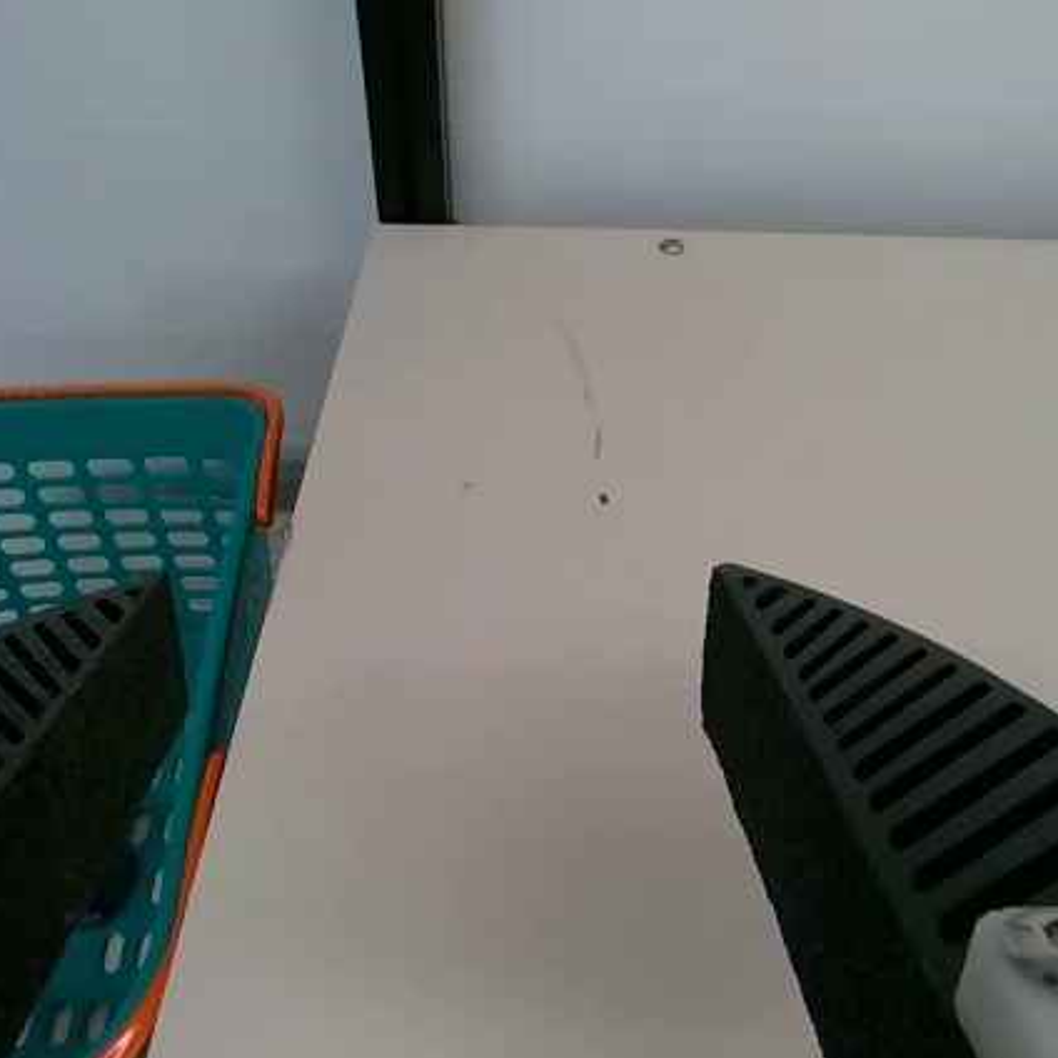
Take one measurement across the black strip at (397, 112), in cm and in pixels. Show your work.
Actual span ≈ 3.9 cm
Edges: (368, 114), (443, 110)
Apparent span = √((443 - 368)² + (114 - 110)²) = 75 px
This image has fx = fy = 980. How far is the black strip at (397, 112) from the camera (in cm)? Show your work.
Depth = focal length · actual span / apparent span = 980 · 3.9 / 75 = 51.0 cm
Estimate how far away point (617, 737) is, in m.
0.327
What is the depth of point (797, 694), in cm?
10.4
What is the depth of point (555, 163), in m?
0.557
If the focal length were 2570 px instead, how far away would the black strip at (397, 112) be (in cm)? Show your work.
Depth = focal length · actual span / apparent span = 2570 · 3.9 / 75 = 133.6 cm
